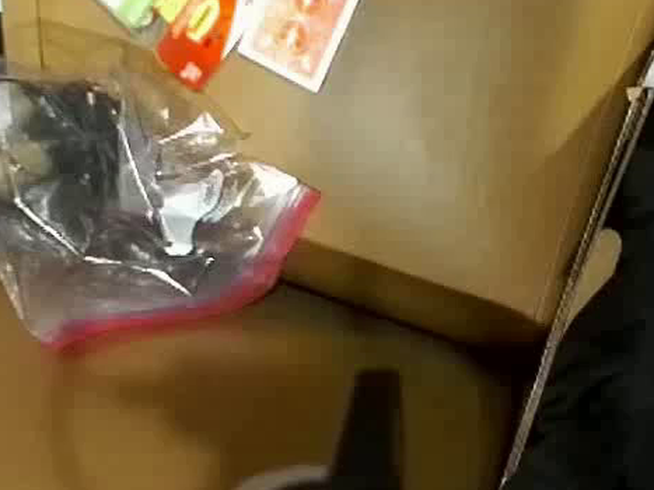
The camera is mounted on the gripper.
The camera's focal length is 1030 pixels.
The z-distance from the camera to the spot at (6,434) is 69.6 centimeters.
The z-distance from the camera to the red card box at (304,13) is 80.0 centimeters.
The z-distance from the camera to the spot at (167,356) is 79.8 centimeters.
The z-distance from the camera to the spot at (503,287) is 86.3 centimeters.
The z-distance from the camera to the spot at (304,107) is 84.7 centimeters.
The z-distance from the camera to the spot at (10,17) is 86.5 centimeters.
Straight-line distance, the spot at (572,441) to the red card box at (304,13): 38.0 centimeters.
